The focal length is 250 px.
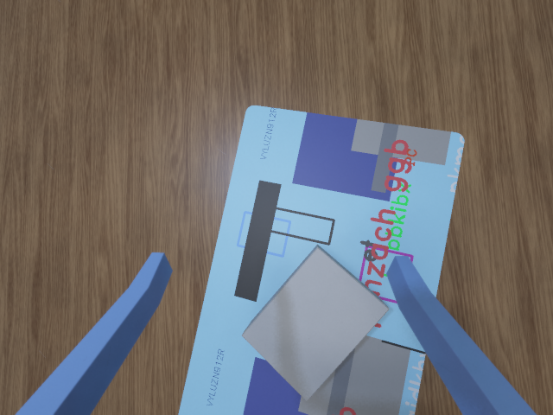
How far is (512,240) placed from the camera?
0.20 m

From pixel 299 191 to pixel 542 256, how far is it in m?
0.21

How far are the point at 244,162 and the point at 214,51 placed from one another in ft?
0.42

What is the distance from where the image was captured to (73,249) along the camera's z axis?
0.27 m

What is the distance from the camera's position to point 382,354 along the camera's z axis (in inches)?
8.43

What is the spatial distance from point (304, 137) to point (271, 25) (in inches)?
4.92

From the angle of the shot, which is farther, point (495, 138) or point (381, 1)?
point (381, 1)

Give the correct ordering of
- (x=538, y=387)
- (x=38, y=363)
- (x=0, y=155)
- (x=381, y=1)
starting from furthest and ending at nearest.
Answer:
(x=0, y=155) > (x=38, y=363) > (x=381, y=1) > (x=538, y=387)

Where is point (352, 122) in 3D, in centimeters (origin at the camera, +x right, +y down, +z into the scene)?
(7.3, -8.1, 23.3)

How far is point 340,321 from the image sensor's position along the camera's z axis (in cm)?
19.0

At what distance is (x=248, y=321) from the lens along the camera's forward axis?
235 mm

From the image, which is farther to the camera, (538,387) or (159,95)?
(159,95)

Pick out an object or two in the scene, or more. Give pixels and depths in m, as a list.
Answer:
- box [314,322]: 0.194 m

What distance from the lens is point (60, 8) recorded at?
300mm

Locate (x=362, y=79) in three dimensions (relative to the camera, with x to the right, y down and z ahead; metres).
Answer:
(0.082, -0.122, 0.235)

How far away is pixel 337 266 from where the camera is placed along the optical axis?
0.19m

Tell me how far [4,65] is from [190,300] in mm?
377

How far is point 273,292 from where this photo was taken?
0.23 meters
